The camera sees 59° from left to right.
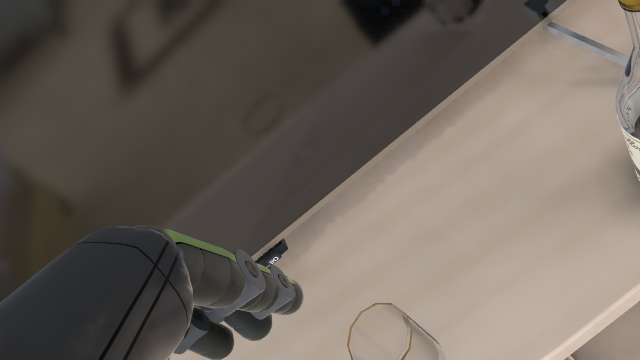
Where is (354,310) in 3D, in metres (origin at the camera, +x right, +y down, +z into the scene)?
(0.039, 0.146, 0.632)

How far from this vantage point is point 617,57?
0.57 metres

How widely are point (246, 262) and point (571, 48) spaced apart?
589 millimetres

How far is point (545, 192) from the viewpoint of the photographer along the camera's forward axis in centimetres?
57.5

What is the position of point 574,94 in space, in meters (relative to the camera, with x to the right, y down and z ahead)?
(0.277, -0.093, 0.615)

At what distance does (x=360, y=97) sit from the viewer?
1.889ft

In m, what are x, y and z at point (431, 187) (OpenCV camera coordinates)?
(0.130, 0.009, 0.659)

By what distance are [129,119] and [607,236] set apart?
44.6cm

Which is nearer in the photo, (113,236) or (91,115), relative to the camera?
(113,236)

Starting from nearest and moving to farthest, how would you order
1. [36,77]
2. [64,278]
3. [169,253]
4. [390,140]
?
[64,278] < [169,253] < [36,77] < [390,140]

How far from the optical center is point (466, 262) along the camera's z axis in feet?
1.92

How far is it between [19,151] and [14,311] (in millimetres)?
440

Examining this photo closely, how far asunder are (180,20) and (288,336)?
0.38m

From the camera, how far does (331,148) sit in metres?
0.60

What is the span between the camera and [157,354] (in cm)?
11.2

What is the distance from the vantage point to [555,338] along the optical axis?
1.638 feet

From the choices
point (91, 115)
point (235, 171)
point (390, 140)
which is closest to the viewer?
point (91, 115)

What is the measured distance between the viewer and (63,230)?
549mm

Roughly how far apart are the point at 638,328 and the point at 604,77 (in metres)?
0.36

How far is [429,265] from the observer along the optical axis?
608 millimetres

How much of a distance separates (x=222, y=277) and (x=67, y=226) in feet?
1.45

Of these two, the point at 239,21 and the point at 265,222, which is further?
the point at 265,222
